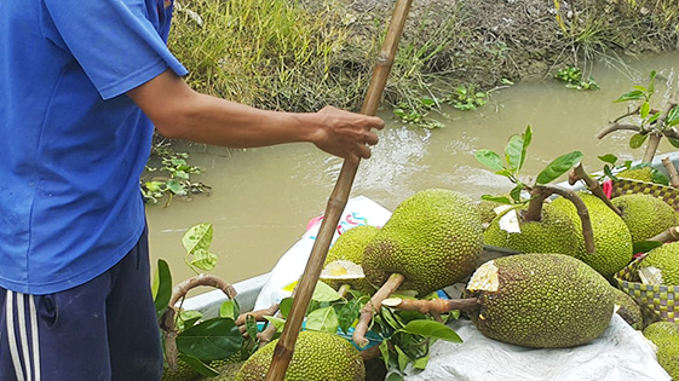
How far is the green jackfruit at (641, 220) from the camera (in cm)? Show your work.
Edges: (623, 194), (648, 239)
Real size ≈ 16.0 cm
Size in the image = √((648 - 623)² + (239 - 194)²) = 51 px
Focal length ≈ 1110 px
Depth = focal length · real size / size in the image = 1110 · 16.0 / 51 = 348.2 cm
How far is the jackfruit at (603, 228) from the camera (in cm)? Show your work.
Edges: (557, 197), (609, 277)
Real size ≈ 27.1 cm
Size in the image = √((609 - 557)² + (277 - 197)²) = 95 px
Depth = focal length · real size / size in the image = 1110 · 27.1 / 95 = 316.6 cm
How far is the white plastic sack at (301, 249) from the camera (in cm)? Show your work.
Edges: (253, 309), (386, 208)
Real size ≈ 44.0 cm
Size in the image = √((386 - 253)² + (309 - 208)²) = 167 px
Depth = focal length · real size / size in the image = 1110 · 44.0 / 167 = 292.5 cm
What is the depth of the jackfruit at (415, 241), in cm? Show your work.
Edges: (365, 248), (483, 248)
Real size ≈ 28.6 cm
Size in the image = 483 - 365 = 118 px
Depth = focal length · real size / size in the image = 1110 · 28.6 / 118 = 269.0 cm
